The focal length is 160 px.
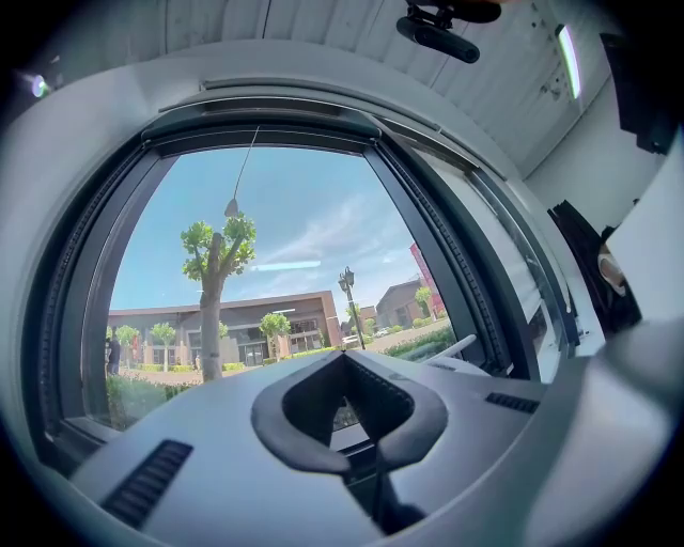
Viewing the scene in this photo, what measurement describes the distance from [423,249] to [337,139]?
45.6cm

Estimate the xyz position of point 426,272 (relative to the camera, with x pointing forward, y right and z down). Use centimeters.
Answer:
(35.8, 20.4, 0.3)

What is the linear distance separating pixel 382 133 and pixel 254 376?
0.72 meters

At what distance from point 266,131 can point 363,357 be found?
23.43 inches

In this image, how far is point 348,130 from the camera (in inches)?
17.26

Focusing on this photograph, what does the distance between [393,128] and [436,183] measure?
1124 mm

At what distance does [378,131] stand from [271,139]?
0.38 metres

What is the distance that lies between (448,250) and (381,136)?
49.1 centimetres

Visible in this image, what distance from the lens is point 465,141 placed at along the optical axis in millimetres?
1113

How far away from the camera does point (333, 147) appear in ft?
1.63

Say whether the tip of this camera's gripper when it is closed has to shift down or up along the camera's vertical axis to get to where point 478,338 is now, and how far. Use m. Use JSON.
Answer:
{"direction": "down", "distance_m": 0.074}

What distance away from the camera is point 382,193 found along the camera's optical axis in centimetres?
48.0

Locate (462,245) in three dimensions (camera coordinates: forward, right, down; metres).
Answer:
(0.290, 0.254, -0.056)

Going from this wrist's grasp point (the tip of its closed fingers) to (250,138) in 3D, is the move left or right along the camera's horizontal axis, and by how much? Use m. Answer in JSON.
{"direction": "left", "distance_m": 0.290}

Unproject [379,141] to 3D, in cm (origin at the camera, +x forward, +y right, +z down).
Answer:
(46.8, 13.6, -46.0)

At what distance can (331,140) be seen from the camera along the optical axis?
454mm

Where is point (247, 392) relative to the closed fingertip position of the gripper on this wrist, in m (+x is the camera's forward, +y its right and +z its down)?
(-0.056, -0.048, -0.002)

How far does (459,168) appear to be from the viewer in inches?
54.94

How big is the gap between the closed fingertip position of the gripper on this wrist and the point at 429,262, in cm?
31.6

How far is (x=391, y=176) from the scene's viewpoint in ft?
1.40

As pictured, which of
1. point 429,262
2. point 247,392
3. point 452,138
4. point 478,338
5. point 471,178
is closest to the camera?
point 247,392

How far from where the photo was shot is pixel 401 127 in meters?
0.98

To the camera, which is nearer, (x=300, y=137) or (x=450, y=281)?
(x=450, y=281)

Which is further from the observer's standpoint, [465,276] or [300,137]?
[300,137]

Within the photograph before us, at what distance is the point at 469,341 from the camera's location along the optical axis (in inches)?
9.18

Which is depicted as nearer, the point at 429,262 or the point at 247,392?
the point at 247,392

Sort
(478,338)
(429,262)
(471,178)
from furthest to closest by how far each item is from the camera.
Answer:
1. (471,178)
2. (429,262)
3. (478,338)
